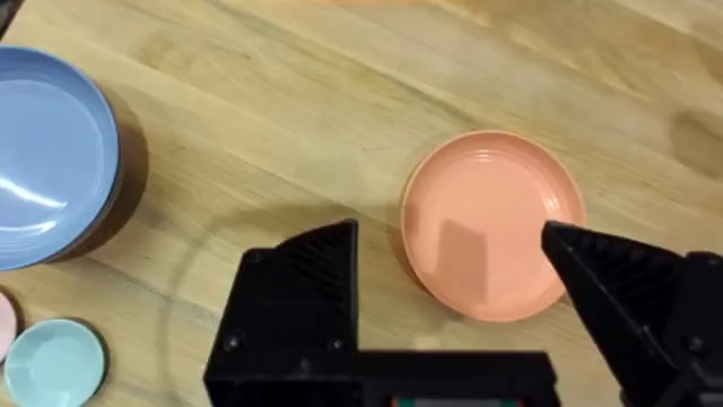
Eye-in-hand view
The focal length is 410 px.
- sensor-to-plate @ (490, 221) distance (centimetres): 40
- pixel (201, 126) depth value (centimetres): 39
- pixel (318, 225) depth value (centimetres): 39
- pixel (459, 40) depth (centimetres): 42
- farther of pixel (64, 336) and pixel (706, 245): pixel (706, 245)
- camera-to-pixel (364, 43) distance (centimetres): 41
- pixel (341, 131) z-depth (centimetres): 40
